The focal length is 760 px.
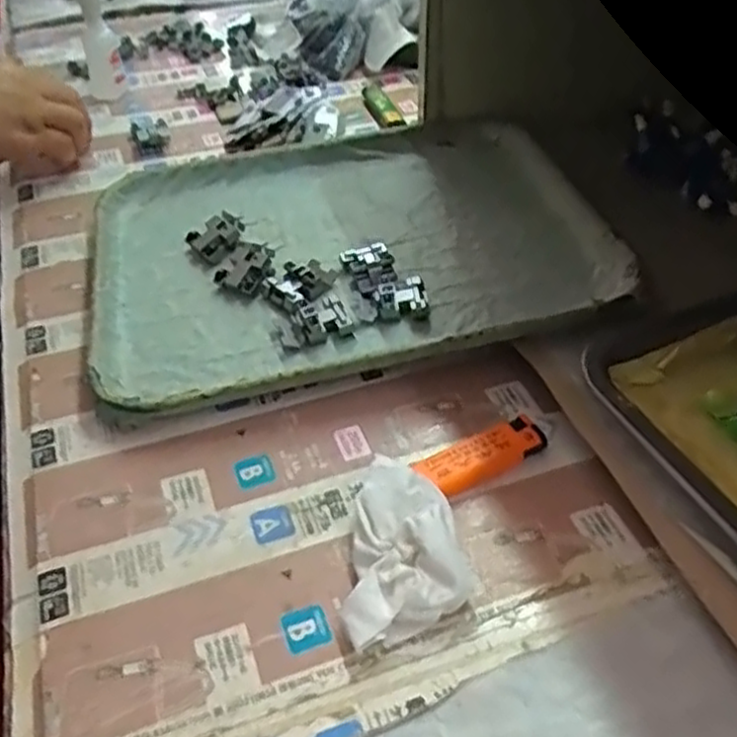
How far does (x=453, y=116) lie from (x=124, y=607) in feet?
1.492

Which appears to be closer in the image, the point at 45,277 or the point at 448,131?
the point at 45,277

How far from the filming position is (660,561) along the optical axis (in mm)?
364

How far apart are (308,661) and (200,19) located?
774 mm

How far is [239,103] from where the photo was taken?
2.331 feet

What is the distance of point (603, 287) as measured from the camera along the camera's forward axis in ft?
1.543

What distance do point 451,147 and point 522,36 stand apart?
0.332ft

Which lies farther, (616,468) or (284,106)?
(284,106)

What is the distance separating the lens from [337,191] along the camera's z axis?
1.932 feet

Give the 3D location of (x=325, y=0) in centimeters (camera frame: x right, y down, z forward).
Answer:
(-4.4, -37.9, 77.9)

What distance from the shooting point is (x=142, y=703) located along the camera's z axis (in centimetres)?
31.8

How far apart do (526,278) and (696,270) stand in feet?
0.350

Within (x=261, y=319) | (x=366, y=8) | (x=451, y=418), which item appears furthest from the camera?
(x=366, y=8)

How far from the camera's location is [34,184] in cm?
63.4

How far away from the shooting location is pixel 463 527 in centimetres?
38.2

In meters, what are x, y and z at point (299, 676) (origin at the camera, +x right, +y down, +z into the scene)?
(-0.030, 0.133, 0.326)

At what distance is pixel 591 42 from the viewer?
616 millimetres

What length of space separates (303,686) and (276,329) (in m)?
0.220

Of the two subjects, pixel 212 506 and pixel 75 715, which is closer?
pixel 75 715

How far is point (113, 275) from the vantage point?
0.526 metres

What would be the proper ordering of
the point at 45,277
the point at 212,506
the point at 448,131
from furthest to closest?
the point at 448,131, the point at 45,277, the point at 212,506

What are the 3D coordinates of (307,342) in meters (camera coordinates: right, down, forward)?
(-0.037, -0.016, 0.460)

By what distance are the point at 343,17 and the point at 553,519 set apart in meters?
0.599
